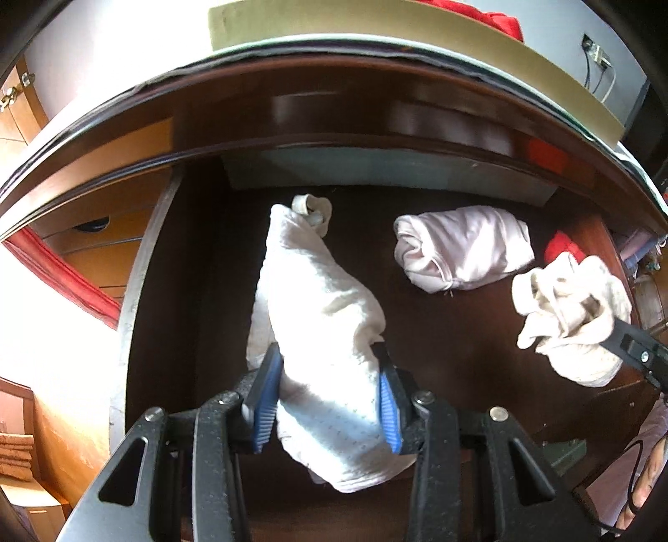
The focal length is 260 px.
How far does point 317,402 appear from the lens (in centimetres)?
9.6

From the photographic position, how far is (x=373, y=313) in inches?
4.23

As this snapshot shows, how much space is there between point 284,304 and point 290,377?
32 mm

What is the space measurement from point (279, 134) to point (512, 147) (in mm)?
160

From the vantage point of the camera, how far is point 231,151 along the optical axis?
0.146 metres

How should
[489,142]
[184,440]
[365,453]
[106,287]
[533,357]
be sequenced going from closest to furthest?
[184,440] < [365,453] < [489,142] < [533,357] < [106,287]

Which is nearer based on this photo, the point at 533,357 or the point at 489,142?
the point at 489,142

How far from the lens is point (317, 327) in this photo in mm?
103

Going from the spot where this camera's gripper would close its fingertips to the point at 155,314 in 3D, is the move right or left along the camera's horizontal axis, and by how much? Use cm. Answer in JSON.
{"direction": "left", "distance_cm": 10.1}

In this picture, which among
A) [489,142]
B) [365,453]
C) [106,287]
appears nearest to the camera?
[365,453]

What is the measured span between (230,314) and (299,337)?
118mm

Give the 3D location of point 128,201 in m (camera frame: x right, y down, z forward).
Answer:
(-0.208, -0.089, 0.200)

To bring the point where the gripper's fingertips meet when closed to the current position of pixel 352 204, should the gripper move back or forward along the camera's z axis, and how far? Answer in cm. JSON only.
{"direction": "forward", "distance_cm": 12.7}

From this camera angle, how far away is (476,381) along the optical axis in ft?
0.595

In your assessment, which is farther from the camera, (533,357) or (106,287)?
(106,287)

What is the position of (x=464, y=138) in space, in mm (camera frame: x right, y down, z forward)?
(91, -95, 126)

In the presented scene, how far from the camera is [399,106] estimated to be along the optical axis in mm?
110

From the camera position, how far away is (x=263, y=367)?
0.315 feet

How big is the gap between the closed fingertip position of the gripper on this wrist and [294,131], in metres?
0.129

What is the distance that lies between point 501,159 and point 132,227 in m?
0.382

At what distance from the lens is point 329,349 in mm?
99

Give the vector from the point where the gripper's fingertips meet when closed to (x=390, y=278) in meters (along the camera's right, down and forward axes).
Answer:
(0.059, -0.041, 0.092)

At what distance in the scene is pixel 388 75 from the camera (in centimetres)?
9.0

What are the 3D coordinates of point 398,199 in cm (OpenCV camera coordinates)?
(8.2, -9.5, 26.4)

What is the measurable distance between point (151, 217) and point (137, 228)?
16.0 cm

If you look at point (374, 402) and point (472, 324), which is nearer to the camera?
point (374, 402)
